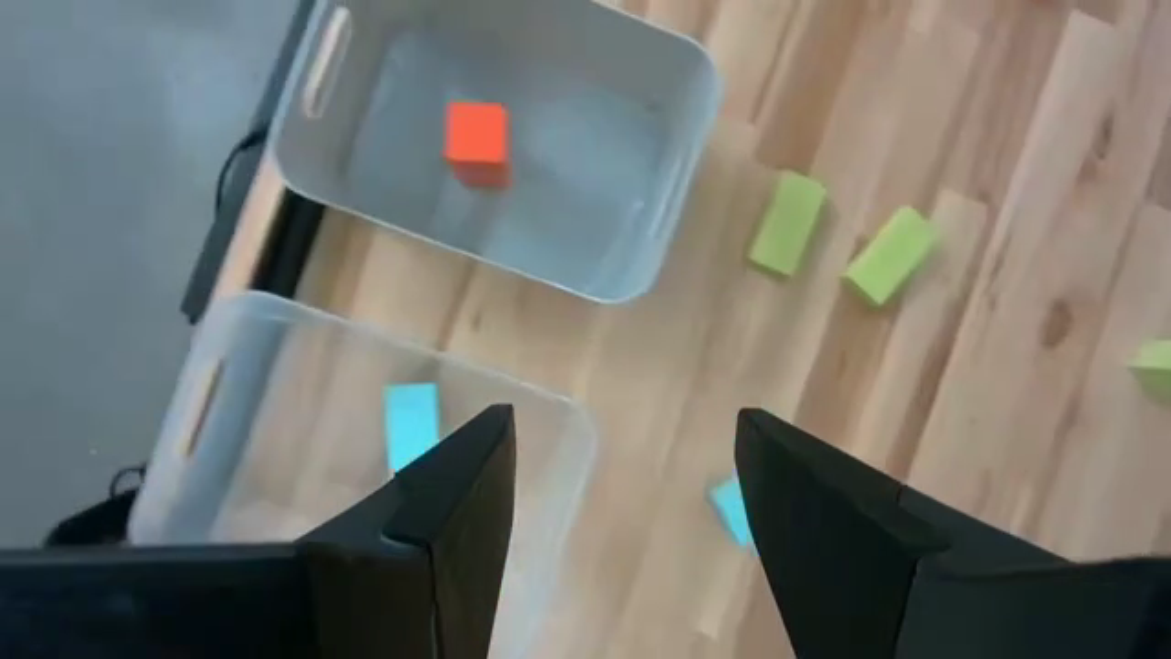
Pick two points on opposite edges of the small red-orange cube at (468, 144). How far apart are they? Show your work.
Real size: about 3.0 cm
Endpoints: (447, 144), (507, 144)
Size in pixels = 507 - 447 = 60 px
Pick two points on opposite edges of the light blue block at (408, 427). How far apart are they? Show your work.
Real size: about 3.0 cm
Endpoints: (385, 427), (438, 427)
Size in pixels = 438 - 385 = 53 px
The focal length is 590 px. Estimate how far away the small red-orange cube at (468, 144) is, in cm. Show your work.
Depth = focal length * real size / size in pixels = 590 * 3.0 / 60 = 29.5 cm
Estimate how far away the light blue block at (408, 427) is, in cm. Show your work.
Depth = focal length * real size / size in pixels = 590 * 3.0 / 53 = 33.4 cm
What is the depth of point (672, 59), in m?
0.305
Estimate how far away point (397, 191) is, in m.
0.351
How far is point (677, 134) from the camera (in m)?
0.349
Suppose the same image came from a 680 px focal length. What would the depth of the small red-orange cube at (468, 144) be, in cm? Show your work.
Depth = focal length * real size / size in pixels = 680 * 3.0 / 60 = 34.0 cm
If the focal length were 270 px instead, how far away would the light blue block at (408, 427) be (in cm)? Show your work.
Depth = focal length * real size / size in pixels = 270 * 3.0 / 53 = 15.3 cm
